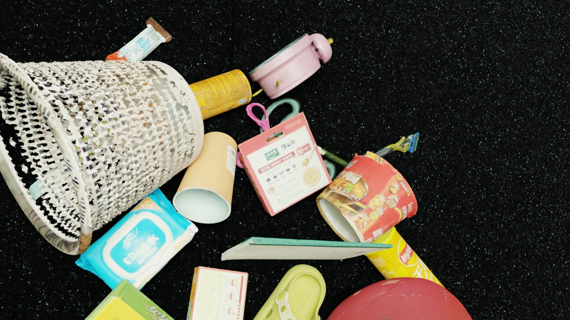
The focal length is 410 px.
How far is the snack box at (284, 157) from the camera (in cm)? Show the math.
Edge pixels: (267, 129), (303, 198)
Real size ≈ 12.2 cm
Size in pixels = √((303 − 267)² + (198 − 129)²) = 78 px
Distance = focal length × real size ÷ size in pixels = 410 × 12.2 ÷ 78 = 64.1 cm
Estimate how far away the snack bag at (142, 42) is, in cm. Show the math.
Edge pixels: (105, 60), (152, 17)
Real size ≈ 9.7 cm
Size in pixels = √((152 − 105)² + (60 − 17)²) = 64 px
Distance = focal length × real size ÷ size in pixels = 410 × 9.7 ÷ 64 = 62.1 cm
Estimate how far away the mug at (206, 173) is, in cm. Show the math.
Edge pixels: (232, 137), (192, 221)
Real size ≈ 13.4 cm
Size in pixels = √((232 − 192)² + (221 − 137)²) = 93 px
Distance = focal length × real size ÷ size in pixels = 410 × 13.4 ÷ 93 = 59.1 cm
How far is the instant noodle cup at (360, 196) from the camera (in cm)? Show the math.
Edge pixels: (331, 228), (401, 173)
Real size ≈ 14.4 cm
Size in pixels = √((401 − 331)² + (228 − 173)²) = 89 px
Distance = focal length × real size ÷ size in pixels = 410 × 14.4 ÷ 89 = 66.3 cm
